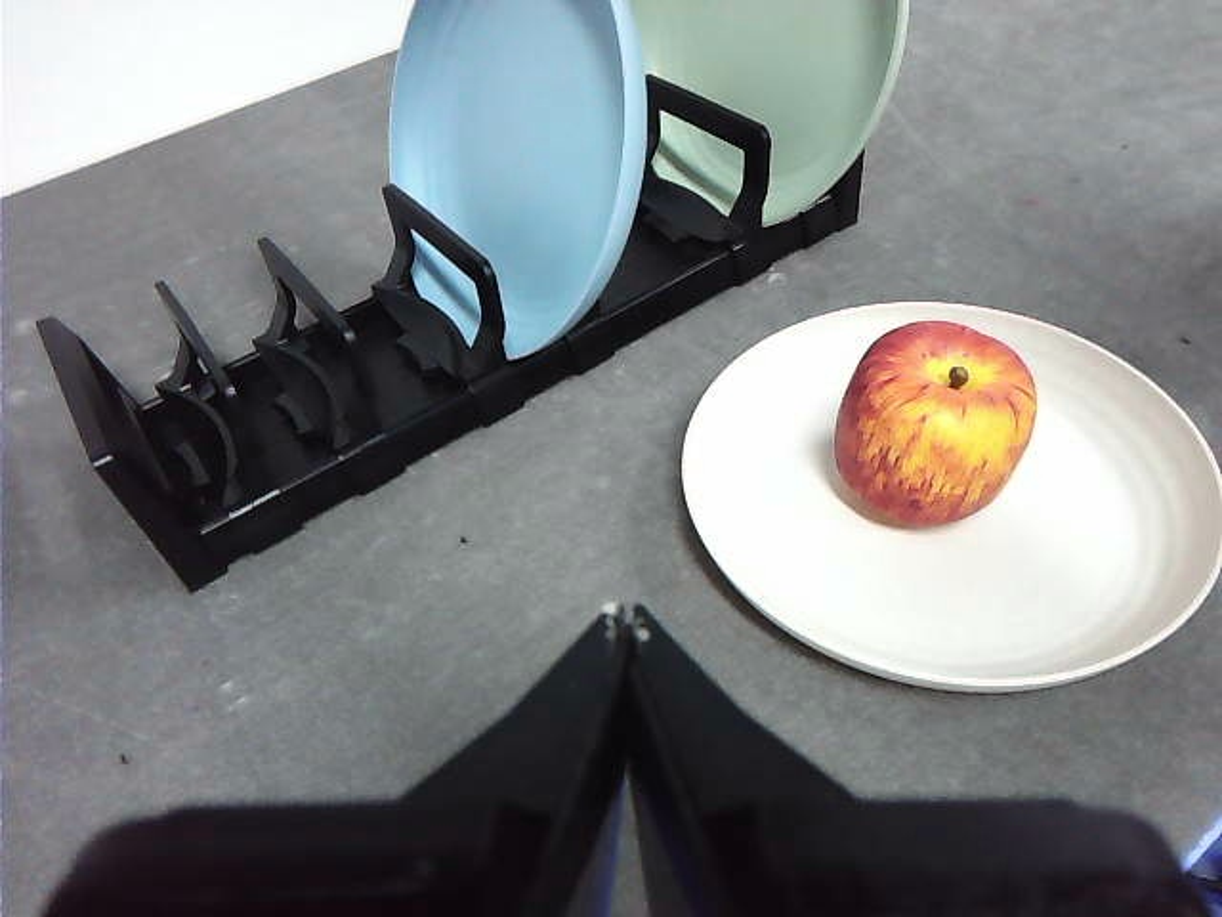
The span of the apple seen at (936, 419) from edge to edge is 0.065 meters.
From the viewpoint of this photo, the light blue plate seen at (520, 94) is 0.420 meters away.
